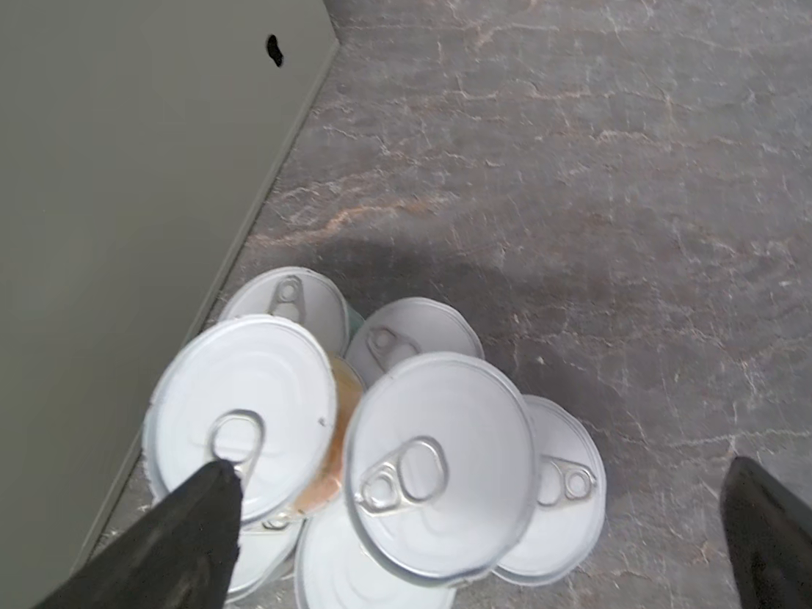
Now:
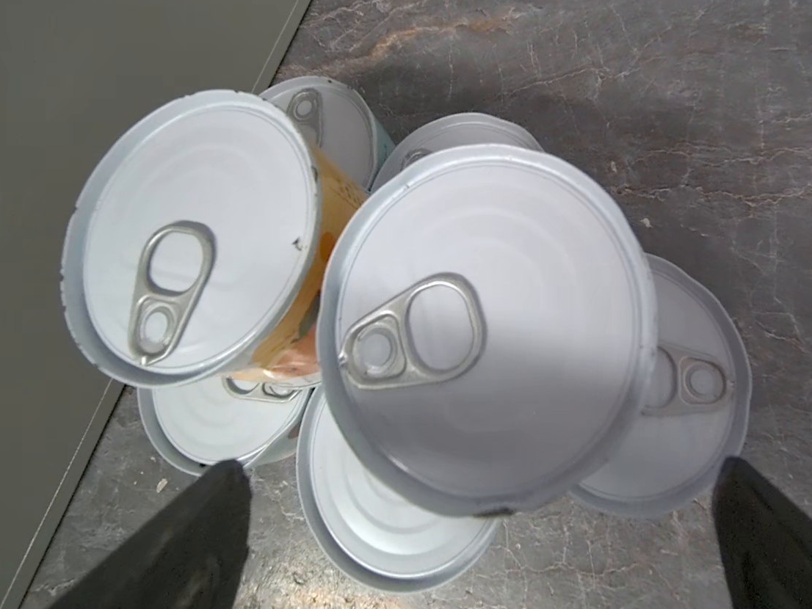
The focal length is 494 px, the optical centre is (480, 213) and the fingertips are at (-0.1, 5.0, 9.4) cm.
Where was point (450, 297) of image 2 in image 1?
[425, 451]
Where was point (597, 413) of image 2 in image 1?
[512, 515]
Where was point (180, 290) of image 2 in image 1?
[240, 460]
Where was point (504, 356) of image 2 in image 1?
[458, 486]
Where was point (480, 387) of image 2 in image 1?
[444, 505]
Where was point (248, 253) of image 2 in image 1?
[288, 431]
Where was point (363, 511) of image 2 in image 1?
out of view
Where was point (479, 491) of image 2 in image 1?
[446, 572]
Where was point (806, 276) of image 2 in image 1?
[646, 395]
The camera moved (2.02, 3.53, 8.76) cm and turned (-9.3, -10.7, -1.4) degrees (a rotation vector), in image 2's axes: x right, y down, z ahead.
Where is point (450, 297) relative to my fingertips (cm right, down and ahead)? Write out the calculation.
Match in image 1: (425, 451)
Lens distortion: small
Without the rotation = (425, 451) rotated by (9.3, 10.7, 1.4) degrees = (514, 358)
Disparity in x = 514 - 450 = 64 px
Pixels from centre = 514 - 480 = 34 px
Depth = (focal length * move right - pixels from centre * move ahead) / disparity = (494 * 2.02 - 34 * 8.76) / 64 = (997.88 - 297.84) / 64 = 700.04 / 64 = 10.9 cm
Right of the camera ≈ -0.6 cm
Down from the camera ≈ 1.7 cm
From the fingertips = (right, down, depth) - fingertips = (-0.6, 1.7, 10.9) - (-0.1, 5.0, 9.4) = (-0.5, -3.3, 1.5) cm
If I closed now, would that point be between the fingertips? no
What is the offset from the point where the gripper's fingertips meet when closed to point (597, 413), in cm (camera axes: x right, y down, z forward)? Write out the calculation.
Match in image 1: (512, 515)
Lens distortion: small
Without the rotation = (512, 515) rotated by (9.3, 10.7, 1.4) degrees = (594, 422)
Disparity in y = 422 - 413 = 9 px, too small to triangulate
Estimated depth ≈ 9.8 cm
Right of the camera ≈ 2.3 cm
Down from the camera ≈ 3.7 cm
From the fingertips = (right, down, depth) - fingertips = (2.3, 3.7, 9.8) - (-0.1, 5.0, 9.4) = (2.4, -1.3, 0.4) cm
If I closed now, would that point be between the fingertips? maybe
